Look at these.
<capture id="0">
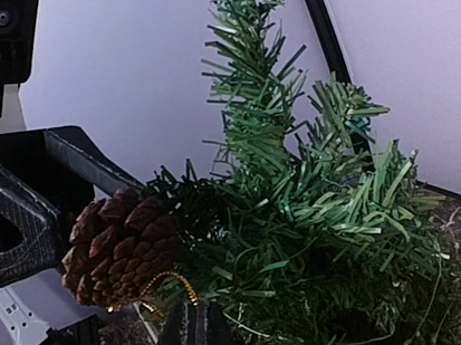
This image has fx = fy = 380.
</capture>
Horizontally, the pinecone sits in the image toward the left.
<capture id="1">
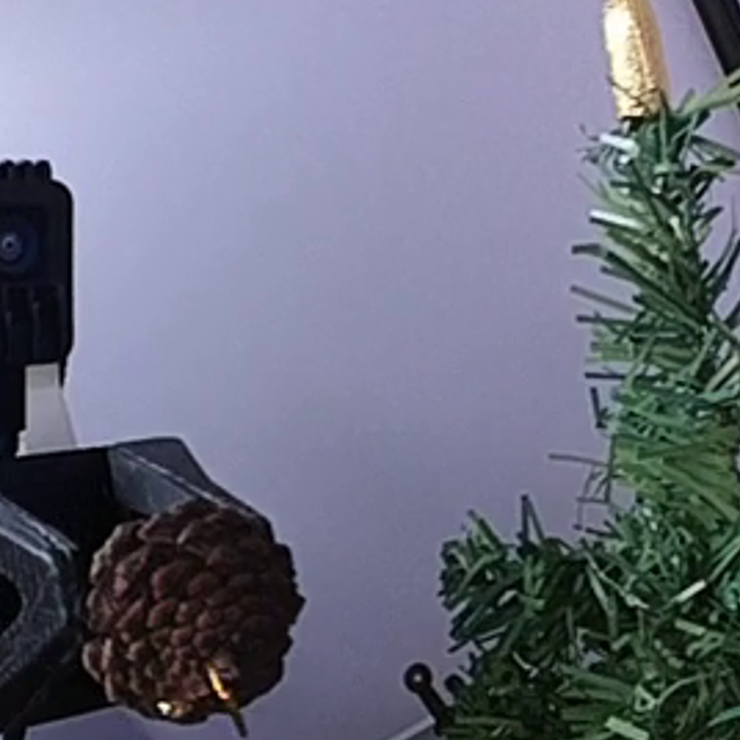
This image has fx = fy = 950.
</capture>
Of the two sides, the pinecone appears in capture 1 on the left.
